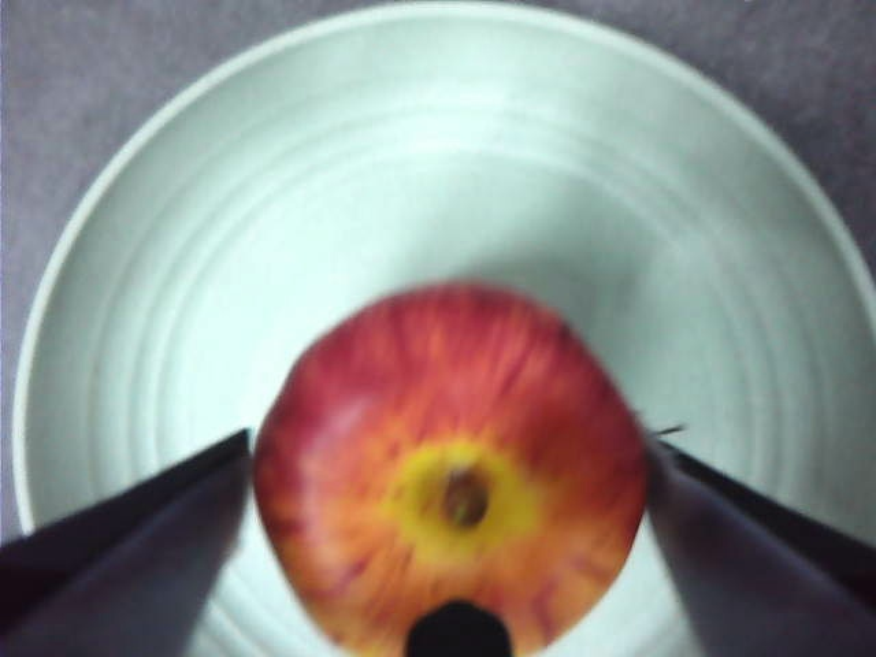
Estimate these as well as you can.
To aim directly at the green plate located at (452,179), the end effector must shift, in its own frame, up.
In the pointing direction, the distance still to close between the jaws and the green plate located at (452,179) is 5.1 cm.
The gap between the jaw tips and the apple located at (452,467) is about 4.1 cm.
